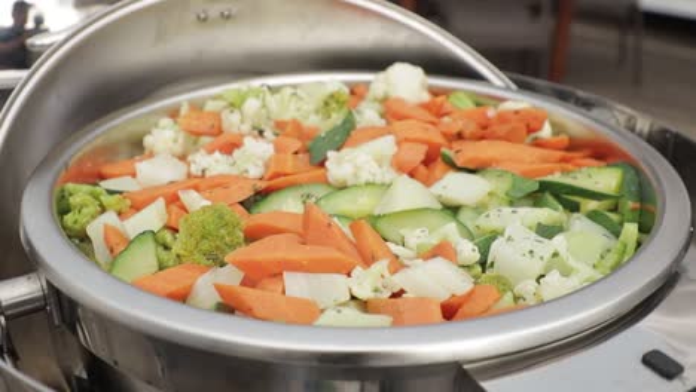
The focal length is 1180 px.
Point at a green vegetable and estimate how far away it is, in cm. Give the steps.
Location: (85, 207)
Edges: (58, 213), (127, 199)
Size in the image = sqrt((127 - 58)**2 + (213 - 199)**2) = 70 px
True size ~ 4.1 cm
Depth = focal length * true size / size in the image = 1180 * 4.1 / 70 = 69.1 cm
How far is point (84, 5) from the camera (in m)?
0.818
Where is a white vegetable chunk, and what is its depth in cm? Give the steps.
Location: (435, 279)
Edges: (391, 278), (472, 281)
Size in the image = sqrt((472 - 391)**2 + (281 - 278)**2) = 81 px
True size ~ 4.2 cm
Depth = focal length * true size / size in the image = 1180 * 4.2 / 81 = 61.2 cm
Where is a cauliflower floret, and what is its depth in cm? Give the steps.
Location: (234, 162)
Edges: (189, 167), (272, 153)
Size in the image = sqrt((272 - 189)**2 + (167 - 153)**2) = 84 px
True size ~ 5.3 cm
Depth = focal length * true size / size in the image = 1180 * 5.3 / 84 = 74.5 cm
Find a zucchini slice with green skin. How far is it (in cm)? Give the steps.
Location: (415, 221)
Edges: (375, 224), (463, 224)
Size in the image = 463 - 375 = 88 px
True size ~ 5.0 cm
Depth = focal length * true size / size in the image = 1180 * 5.0 / 88 = 67.0 cm
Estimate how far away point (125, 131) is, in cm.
77.6
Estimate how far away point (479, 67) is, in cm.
88.8
